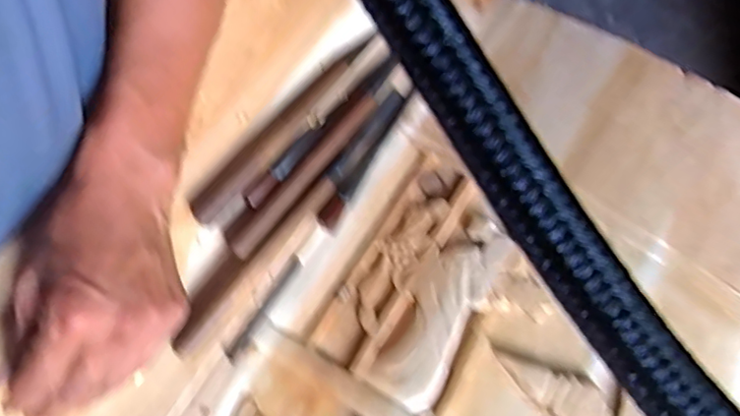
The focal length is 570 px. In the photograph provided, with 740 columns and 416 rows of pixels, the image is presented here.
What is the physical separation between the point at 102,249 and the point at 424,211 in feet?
0.709

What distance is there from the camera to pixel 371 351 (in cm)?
38.2

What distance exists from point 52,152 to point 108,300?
0.089m

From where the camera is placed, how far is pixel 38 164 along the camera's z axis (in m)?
0.306

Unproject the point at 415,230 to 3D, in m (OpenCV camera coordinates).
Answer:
(0.033, 0.016, 0.412)

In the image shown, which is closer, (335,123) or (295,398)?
(295,398)

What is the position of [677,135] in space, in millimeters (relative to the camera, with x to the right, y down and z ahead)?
(226, -54, 424)

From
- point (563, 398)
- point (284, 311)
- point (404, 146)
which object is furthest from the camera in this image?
point (404, 146)

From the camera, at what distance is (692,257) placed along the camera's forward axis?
1.293ft

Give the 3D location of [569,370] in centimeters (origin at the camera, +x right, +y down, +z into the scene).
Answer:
(13.0, 10.6, 37.2)

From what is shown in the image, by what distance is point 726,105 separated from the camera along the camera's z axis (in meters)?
0.430

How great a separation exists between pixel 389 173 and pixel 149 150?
0.569 ft

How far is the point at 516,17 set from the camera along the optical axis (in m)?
0.482

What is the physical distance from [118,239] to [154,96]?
3.71 inches

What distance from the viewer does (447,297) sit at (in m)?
0.389

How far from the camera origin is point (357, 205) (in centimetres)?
42.5

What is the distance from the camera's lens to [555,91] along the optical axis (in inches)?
17.78

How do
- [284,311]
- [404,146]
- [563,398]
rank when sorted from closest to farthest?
[563,398] < [284,311] < [404,146]

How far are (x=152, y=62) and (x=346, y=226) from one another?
172 mm

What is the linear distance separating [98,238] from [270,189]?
0.420 feet

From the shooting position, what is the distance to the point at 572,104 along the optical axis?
1.459 ft

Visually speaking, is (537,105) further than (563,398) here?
Yes

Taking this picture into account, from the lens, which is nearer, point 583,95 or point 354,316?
point 354,316
